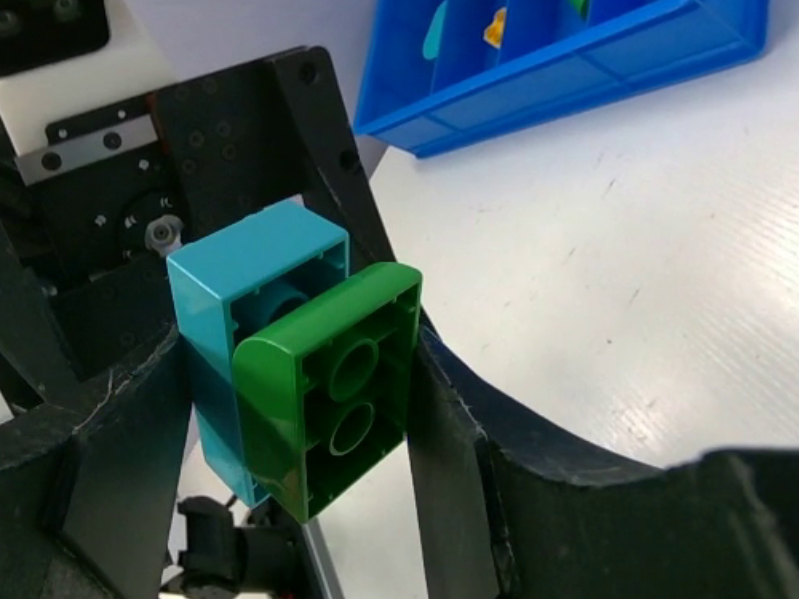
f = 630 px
The green lego at <325, 374> has a depth from the camera of 11.0 centimetres.
Side to side, the width of the green lego at <325, 374> is about 4.6 centimetres.
